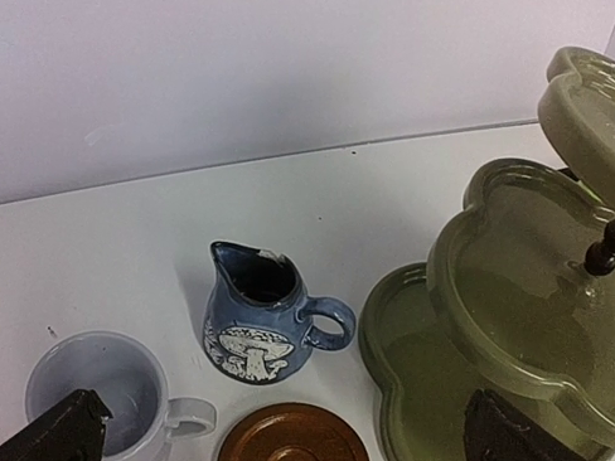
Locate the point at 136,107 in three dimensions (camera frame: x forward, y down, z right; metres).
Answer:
(0.444, -0.137, -0.192)

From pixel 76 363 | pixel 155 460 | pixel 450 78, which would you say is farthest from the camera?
pixel 450 78

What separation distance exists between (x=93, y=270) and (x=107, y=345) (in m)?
0.173

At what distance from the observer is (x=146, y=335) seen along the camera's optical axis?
0.350 metres

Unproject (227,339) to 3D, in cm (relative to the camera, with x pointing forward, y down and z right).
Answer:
(31.0, 8.2, -5.9)

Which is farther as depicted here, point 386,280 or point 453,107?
point 453,107

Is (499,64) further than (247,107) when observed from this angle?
Yes

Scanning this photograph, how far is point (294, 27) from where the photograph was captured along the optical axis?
44.9 centimetres

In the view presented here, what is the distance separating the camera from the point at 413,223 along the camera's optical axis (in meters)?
0.492

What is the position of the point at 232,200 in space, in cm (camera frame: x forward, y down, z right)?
(48.6, -3.4, -8.6)

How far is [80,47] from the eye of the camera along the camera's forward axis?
14.47 inches

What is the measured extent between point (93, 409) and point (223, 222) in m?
0.374

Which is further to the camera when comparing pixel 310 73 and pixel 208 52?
pixel 310 73

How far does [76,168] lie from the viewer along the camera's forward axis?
464mm

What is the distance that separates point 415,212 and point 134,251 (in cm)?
32.2

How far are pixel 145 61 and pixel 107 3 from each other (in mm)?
78

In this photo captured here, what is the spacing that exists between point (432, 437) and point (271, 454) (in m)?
0.126

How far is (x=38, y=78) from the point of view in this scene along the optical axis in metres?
0.369

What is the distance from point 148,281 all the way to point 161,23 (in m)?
0.262

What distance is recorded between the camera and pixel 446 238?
262 mm

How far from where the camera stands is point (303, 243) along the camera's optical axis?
451 millimetres

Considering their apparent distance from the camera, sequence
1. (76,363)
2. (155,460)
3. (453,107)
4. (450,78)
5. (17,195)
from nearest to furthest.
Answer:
1. (76,363)
2. (155,460)
3. (17,195)
4. (450,78)
5. (453,107)

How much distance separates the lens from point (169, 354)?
341mm
